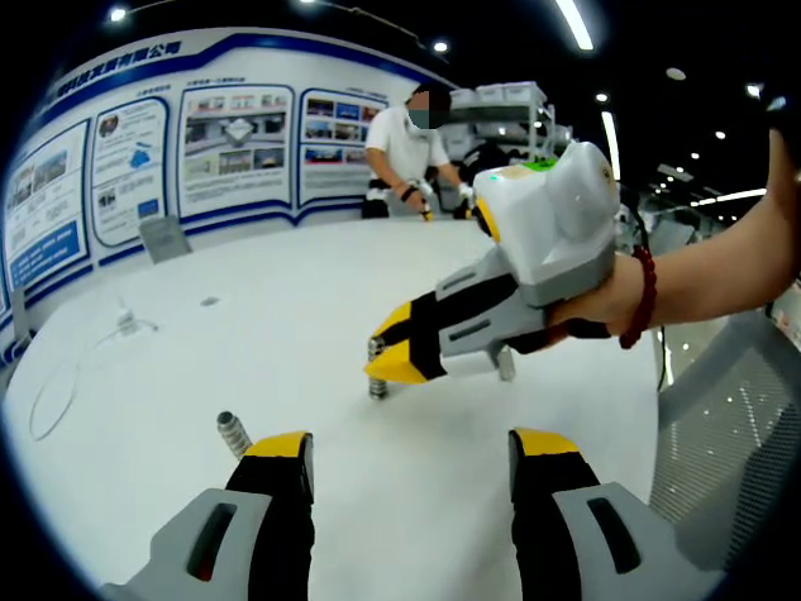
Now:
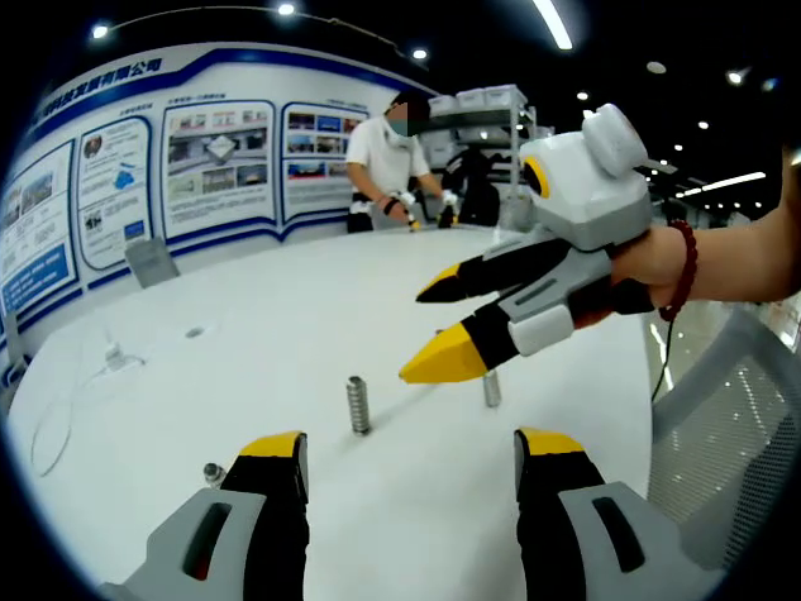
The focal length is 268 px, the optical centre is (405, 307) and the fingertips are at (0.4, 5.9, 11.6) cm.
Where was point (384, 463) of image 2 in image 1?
[394, 438]
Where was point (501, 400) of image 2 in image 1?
[516, 374]
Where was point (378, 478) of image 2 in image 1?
[387, 454]
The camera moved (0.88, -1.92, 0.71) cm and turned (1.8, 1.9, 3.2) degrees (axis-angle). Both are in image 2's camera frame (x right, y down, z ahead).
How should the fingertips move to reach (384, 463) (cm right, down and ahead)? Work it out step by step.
Match in image 1: (394, 438)
Lens distortion: too large to triangulate
Estimated depth ≈ 18.4 cm
Right of the camera ≈ -1.7 cm
Down from the camera ≈ 12.2 cm
From the fingertips = (right, down, depth) - fingertips = (-1.7, 12.2, 18.4) - (0.4, 5.9, 11.6) = (-2.1, 6.3, 6.8) cm
Would closing now pinch that exact spot? no
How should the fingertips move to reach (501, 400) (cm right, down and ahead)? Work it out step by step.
Match in image 1: (516, 374)
Lens distortion: too large to triangulate
Estimated depth ≈ 24.8 cm
Right of the camera ≈ 9.8 cm
Down from the camera ≈ 9.4 cm
From the fingertips = (right, down, depth) - fingertips = (9.8, 9.4, 24.8) - (0.4, 5.9, 11.6) = (9.4, 3.5, 13.2) cm
Would closing now pinch that exact spot? no
